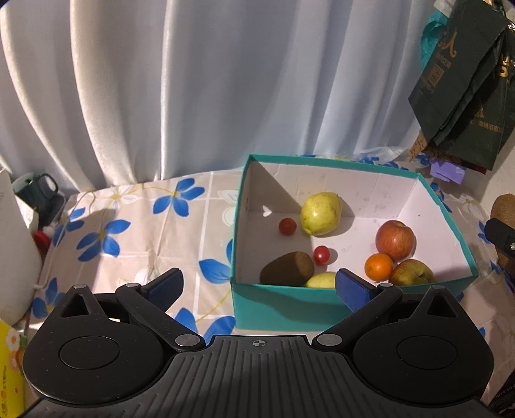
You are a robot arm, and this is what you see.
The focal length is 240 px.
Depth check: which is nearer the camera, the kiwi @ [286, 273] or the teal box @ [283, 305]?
The teal box, it seems.
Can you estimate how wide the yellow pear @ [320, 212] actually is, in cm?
About 6.2 centimetres.
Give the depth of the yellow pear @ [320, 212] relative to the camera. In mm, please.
333 millimetres or so.
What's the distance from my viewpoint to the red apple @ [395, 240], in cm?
The red apple @ [395, 240] sits about 30.3 centimetres away.
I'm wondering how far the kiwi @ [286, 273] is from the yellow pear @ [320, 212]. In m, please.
~0.106 metres
